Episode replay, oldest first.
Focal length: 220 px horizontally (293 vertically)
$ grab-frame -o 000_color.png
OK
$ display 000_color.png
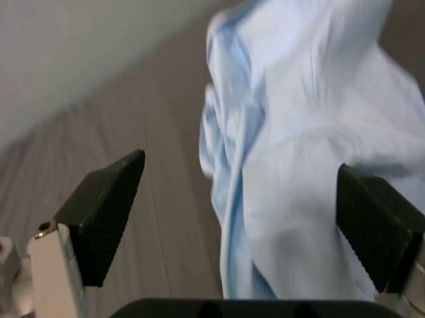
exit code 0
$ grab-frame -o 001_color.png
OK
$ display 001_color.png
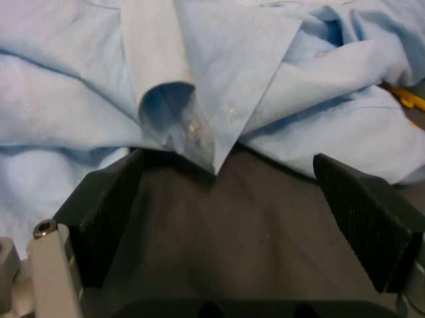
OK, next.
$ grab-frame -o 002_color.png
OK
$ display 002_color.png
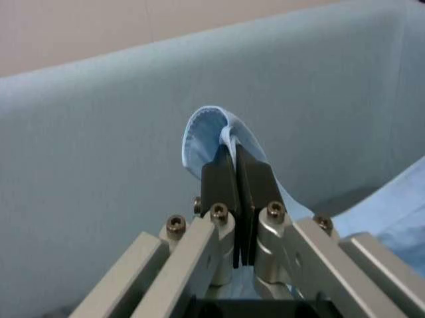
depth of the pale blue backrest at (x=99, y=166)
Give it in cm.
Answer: 42.9
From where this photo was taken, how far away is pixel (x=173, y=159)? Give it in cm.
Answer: 46.2
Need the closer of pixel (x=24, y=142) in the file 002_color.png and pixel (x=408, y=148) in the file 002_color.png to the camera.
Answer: pixel (x=24, y=142) in the file 002_color.png
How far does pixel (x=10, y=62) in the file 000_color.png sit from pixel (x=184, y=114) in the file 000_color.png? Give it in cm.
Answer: 44.4
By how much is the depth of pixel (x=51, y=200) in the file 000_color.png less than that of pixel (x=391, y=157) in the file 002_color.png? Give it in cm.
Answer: 10.9
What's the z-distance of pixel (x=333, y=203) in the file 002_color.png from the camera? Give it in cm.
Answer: 61.7
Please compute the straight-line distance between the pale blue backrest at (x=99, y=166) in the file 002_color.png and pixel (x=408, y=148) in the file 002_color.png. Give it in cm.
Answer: 73.9
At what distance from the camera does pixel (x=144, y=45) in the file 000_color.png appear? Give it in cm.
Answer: 58.4
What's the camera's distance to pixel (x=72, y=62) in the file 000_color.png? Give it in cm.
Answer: 55.6
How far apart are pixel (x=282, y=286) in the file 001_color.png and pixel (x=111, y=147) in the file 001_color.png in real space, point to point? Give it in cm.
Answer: 14.9
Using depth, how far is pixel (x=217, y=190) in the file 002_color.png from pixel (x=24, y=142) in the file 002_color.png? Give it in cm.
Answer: 44.3
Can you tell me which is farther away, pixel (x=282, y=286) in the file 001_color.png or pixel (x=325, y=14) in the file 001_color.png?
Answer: pixel (x=325, y=14) in the file 001_color.png
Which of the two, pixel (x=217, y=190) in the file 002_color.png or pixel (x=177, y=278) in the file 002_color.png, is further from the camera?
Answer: pixel (x=217, y=190) in the file 002_color.png
